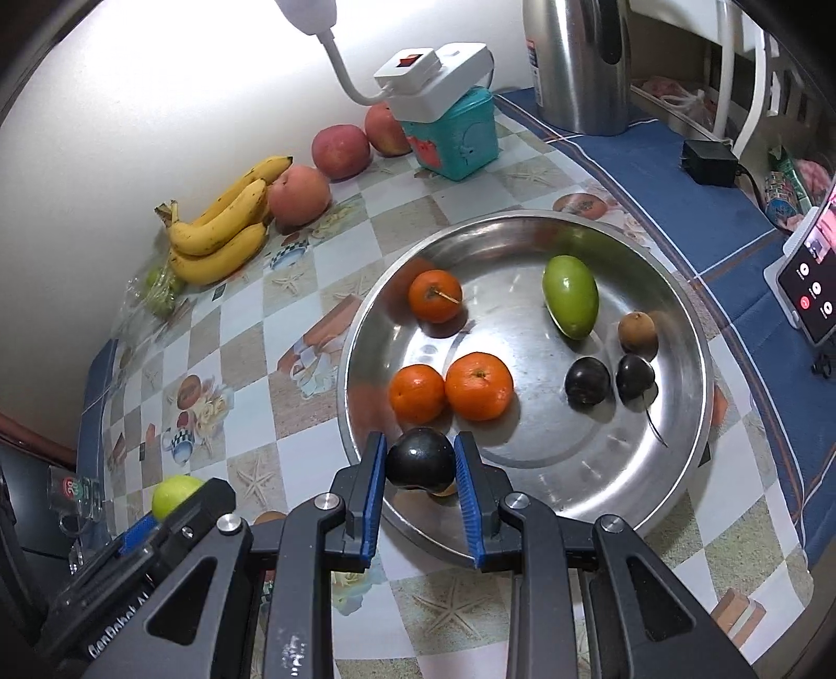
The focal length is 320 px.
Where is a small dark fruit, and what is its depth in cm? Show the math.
Position in the image: (422, 458)
Edges: (416, 488), (427, 427)
Size in the image = √((427 − 416)² + (488 − 427)²) = 62 px
Real size ≈ 2.3 cm
Depth = focal length × real size ÷ size in the image = 320 × 2.3 ÷ 62 = 11.9 cm
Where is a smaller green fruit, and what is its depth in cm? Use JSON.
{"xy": [175, 489], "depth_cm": 11.4}
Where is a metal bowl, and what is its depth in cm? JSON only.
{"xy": [602, 460], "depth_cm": 16.1}
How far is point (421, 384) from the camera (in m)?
0.185
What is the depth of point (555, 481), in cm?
16.7
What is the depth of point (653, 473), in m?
0.136
